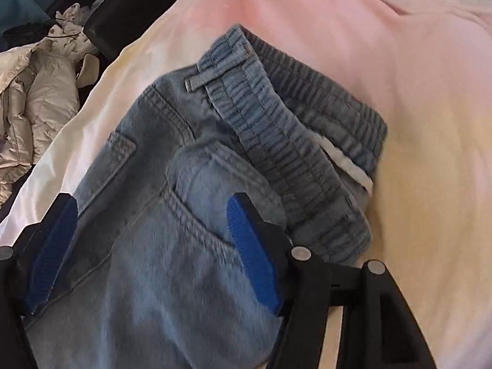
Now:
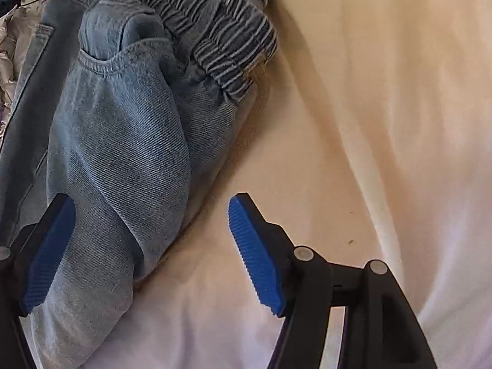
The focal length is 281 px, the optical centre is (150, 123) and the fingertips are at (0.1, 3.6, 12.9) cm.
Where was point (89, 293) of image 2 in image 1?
out of view
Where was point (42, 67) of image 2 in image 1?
[113, 187]
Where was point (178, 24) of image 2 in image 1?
[292, 212]
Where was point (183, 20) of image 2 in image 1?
[298, 211]
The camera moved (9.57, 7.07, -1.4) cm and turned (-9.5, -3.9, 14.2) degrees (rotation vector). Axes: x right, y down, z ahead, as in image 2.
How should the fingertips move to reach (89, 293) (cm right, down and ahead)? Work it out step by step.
Same point in image 1: out of view, so can't triangulate
Estimated depth: about 16.3 cm
Right of the camera: about -4.1 cm
Down from the camera: about 11.6 cm
From the fingertips = (right, down, depth) - fingertips = (-4.1, 11.6, 16.3) - (0.1, 3.6, 12.9) = (-4.2, 8.0, 3.4) cm
Is that point where the fingertips would close? no
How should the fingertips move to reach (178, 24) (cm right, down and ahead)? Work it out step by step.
Same point in image 1: (292, 212)
Lens distortion: too large to triangulate
Estimated depth: about 16.3 cm
Right of the camera: about 1.7 cm
Down from the camera: about -6.0 cm
From the fingertips = (right, down, depth) - fingertips = (1.7, -6.0, 16.3) - (0.1, 3.6, 12.9) = (1.6, -9.6, 3.4) cm
Is that point where the fingertips would close? no
